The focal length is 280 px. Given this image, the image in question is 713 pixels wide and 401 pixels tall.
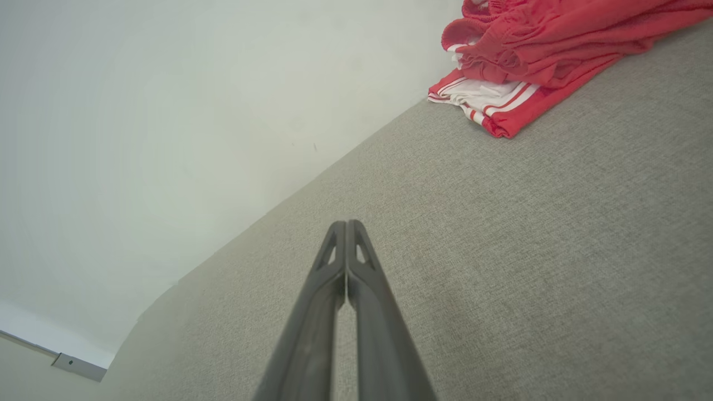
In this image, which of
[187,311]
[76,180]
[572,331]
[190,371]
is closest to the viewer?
[572,331]

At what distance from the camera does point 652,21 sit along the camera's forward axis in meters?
0.188

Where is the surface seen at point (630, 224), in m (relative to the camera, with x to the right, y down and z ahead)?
(0.146, 0.002, 0.141)

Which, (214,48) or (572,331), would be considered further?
(214,48)

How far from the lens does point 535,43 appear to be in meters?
0.210

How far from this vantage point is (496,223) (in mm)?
188

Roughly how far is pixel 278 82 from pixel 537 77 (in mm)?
475

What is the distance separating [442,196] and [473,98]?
0.432 ft

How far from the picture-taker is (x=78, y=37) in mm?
472

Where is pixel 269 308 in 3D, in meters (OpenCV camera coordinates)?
(-0.087, 0.088, 0.271)

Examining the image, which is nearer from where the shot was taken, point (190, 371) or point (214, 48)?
point (190, 371)

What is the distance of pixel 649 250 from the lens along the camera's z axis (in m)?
0.129

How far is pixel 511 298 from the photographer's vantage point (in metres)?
0.154

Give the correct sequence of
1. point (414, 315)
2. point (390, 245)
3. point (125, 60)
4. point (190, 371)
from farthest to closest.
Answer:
1. point (125, 60)
2. point (190, 371)
3. point (390, 245)
4. point (414, 315)

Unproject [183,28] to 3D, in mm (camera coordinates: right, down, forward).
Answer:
(-315, -348, 484)

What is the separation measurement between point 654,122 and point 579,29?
0.089 meters

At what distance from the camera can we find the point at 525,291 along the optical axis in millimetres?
152

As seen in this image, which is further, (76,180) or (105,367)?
(105,367)

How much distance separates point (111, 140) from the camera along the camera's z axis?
0.580m

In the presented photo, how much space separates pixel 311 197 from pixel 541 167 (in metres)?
0.287

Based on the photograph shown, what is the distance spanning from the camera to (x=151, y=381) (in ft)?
1.040

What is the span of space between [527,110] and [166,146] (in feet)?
2.218

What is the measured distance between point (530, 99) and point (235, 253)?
1.371ft
